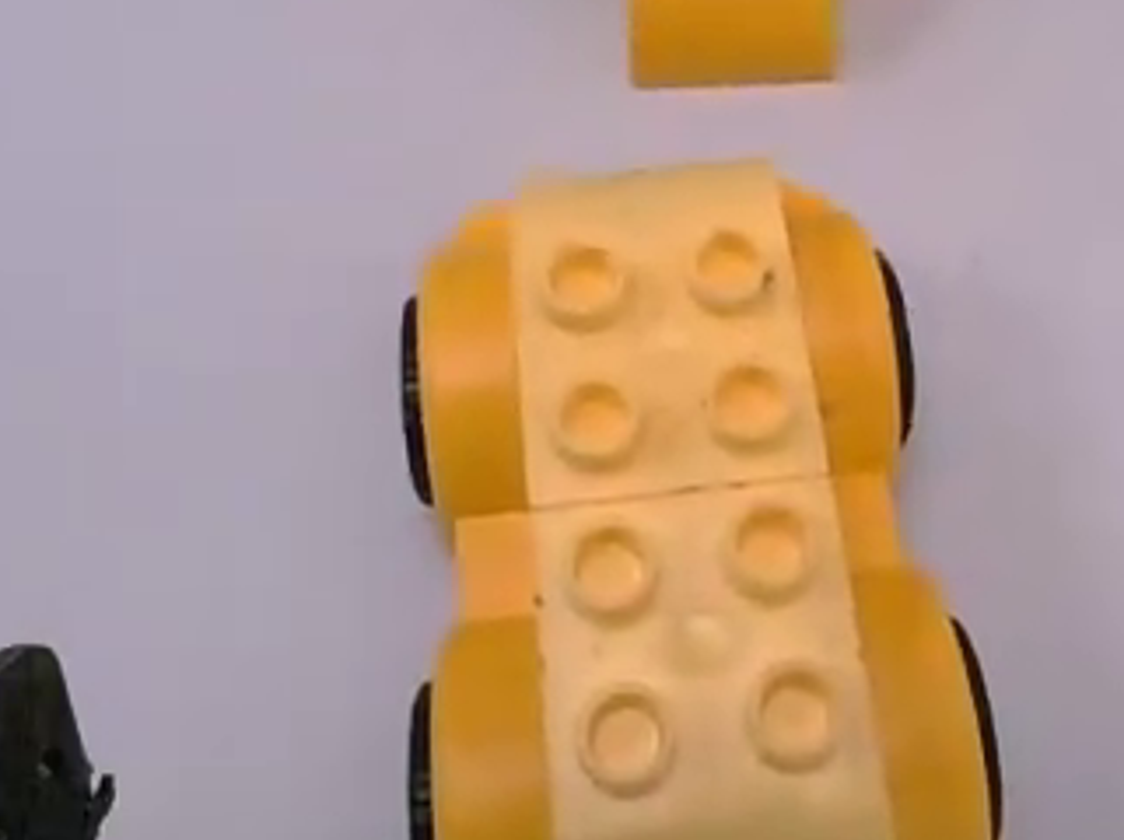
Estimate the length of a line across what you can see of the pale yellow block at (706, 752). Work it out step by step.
True size ≈ 3.1 cm
Edges: (553, 773), (872, 730)
Size in pixels = √((872 − 553)² + (773 − 730)²) = 322 px
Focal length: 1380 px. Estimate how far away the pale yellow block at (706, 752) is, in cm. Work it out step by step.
Distance = focal length × true size ÷ size in pixels = 1380 × 3.1 ÷ 322 = 13.3 cm
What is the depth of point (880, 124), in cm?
21.7
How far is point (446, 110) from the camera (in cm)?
21.5
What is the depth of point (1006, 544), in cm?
18.4
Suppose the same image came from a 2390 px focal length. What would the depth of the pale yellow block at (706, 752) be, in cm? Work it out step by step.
Distance = focal length × true size ÷ size in pixels = 2390 × 3.1 ÷ 322 = 23.0 cm
